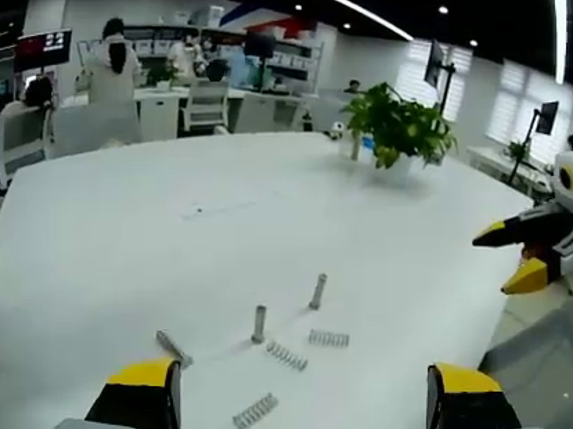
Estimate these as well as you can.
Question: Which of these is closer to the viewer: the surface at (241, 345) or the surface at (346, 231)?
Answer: The surface at (241, 345).

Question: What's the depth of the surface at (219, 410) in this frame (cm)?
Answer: 25.0 cm.

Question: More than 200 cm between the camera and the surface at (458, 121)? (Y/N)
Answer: Y.

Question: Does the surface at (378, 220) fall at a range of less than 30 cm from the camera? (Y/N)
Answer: N.

